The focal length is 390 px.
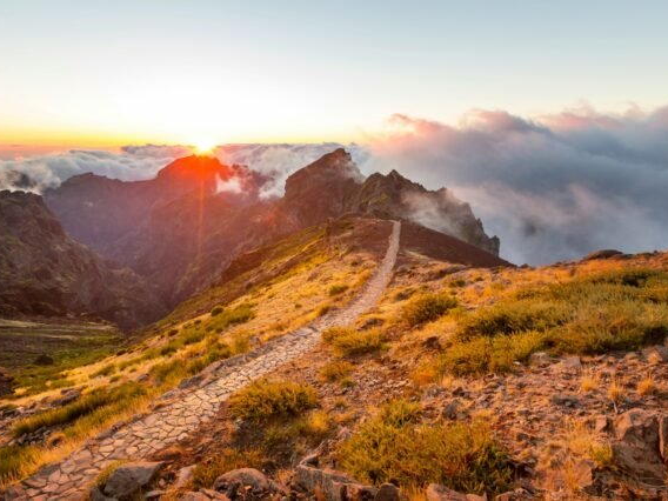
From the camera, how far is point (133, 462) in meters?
8.95

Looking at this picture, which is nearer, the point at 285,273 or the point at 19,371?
the point at 285,273

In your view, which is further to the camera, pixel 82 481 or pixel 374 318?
pixel 374 318

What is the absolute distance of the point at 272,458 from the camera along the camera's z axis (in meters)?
9.11

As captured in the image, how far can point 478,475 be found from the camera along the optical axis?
677 cm

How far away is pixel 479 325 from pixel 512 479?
7.55 m

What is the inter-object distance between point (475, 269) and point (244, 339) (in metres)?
19.3

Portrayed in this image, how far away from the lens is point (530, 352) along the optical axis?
11327 millimetres

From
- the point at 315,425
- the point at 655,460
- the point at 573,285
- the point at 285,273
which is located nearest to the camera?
the point at 655,460

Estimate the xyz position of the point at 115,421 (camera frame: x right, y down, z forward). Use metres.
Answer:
(-6.78, 5.33, 11.76)

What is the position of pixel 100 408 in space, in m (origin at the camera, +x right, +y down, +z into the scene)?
(-9.10, 6.19, 14.74)

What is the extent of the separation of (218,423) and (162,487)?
273 cm

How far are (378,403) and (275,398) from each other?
2.98 meters

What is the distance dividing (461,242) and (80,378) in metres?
68.8

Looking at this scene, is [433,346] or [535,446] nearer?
[535,446]

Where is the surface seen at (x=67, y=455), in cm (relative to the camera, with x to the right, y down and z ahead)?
(-708, 547, 1002)

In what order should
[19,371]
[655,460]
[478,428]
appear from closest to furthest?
[655,460]
[478,428]
[19,371]

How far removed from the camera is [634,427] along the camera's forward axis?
264 inches

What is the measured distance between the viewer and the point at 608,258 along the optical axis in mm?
27899

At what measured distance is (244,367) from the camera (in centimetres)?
1576

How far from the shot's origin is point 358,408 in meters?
10.9

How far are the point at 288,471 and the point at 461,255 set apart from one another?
59768 mm

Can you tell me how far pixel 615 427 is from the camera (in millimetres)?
7114
